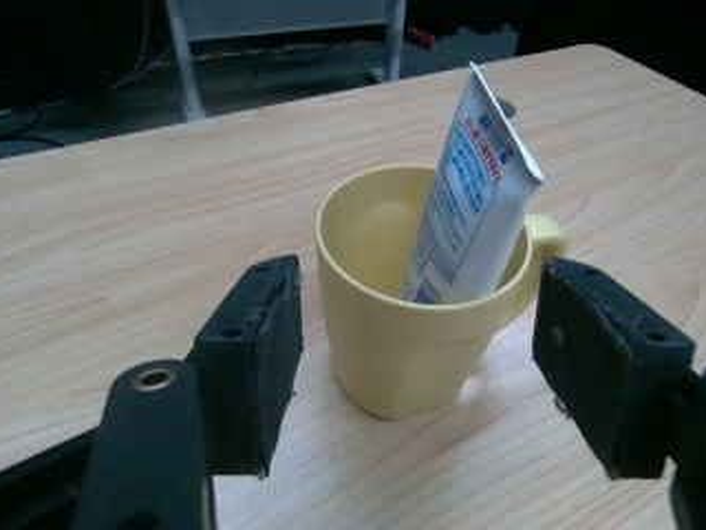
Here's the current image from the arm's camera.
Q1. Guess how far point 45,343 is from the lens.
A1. ~27 cm

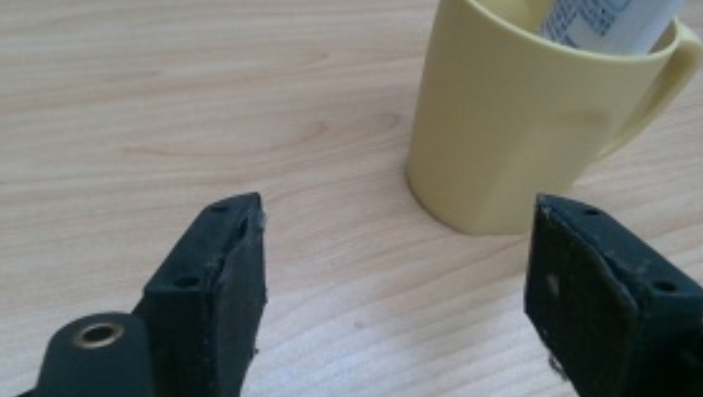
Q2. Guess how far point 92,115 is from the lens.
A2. ~26 cm

